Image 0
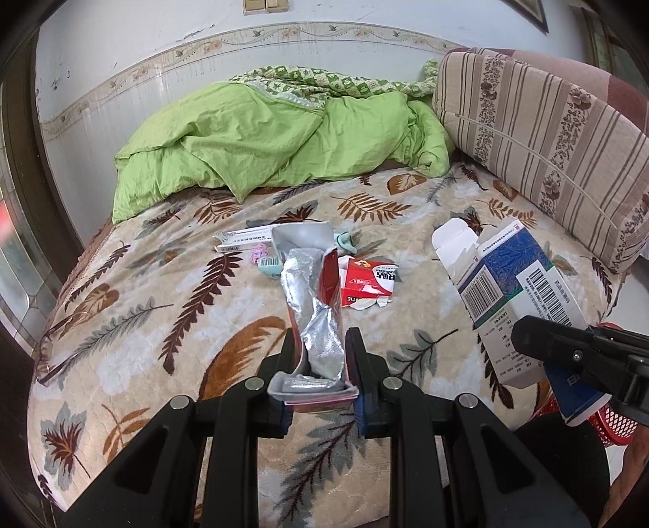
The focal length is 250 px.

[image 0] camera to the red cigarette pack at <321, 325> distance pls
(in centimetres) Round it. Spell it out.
Eight centimetres.
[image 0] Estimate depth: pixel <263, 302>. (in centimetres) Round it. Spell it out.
Thirty-two centimetres.
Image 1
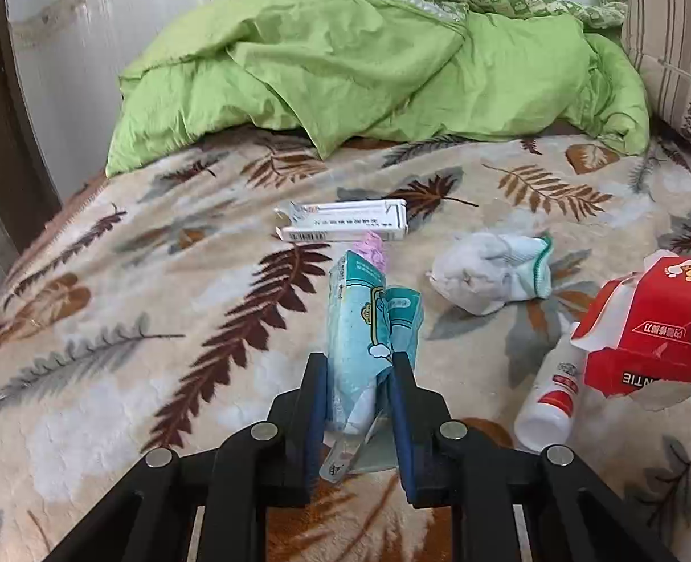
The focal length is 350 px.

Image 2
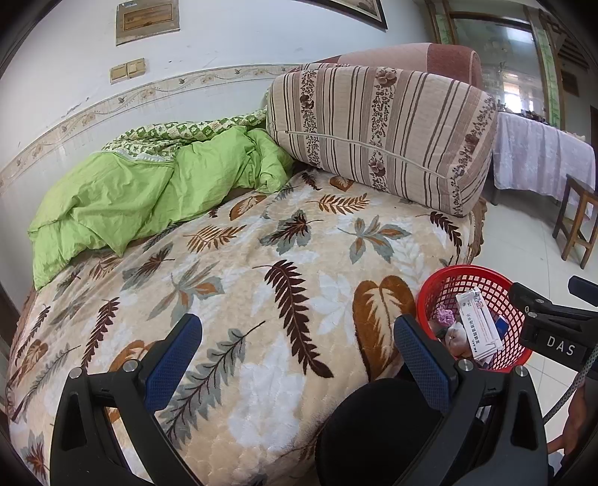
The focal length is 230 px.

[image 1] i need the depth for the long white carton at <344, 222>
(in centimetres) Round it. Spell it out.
Thirty-two centimetres.
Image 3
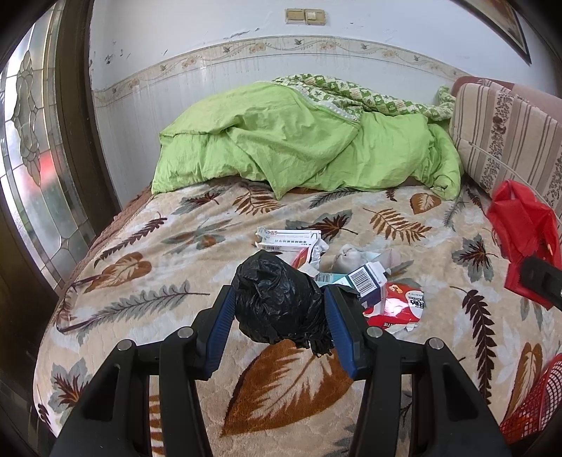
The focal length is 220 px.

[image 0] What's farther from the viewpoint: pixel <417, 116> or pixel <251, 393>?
Pixel <417, 116>.
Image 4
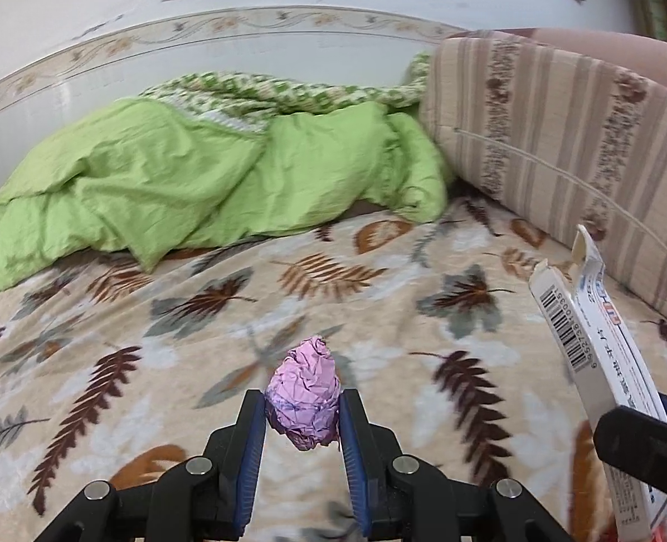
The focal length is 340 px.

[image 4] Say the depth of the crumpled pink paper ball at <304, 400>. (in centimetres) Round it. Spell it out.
Eleven centimetres.
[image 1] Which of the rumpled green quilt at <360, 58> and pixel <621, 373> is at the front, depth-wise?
Pixel <621, 373>.
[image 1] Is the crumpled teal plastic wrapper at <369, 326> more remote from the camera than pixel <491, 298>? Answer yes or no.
No.
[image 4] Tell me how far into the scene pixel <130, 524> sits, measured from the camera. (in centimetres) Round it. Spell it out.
Five centimetres.
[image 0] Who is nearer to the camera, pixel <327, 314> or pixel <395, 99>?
Pixel <327, 314>.
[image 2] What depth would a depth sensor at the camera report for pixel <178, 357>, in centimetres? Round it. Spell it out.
Eight centimetres.
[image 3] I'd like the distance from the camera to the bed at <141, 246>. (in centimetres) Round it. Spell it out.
Forty-three centimetres.
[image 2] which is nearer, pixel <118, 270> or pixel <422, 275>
Pixel <422, 275>.
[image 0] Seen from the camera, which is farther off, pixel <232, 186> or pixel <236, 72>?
Pixel <236, 72>.
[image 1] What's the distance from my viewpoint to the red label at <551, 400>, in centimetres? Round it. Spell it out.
Fourteen centimetres.
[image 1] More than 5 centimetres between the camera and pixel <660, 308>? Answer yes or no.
Yes.
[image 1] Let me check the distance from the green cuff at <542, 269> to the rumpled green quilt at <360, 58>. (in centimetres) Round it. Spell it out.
Forty-one centimetres.
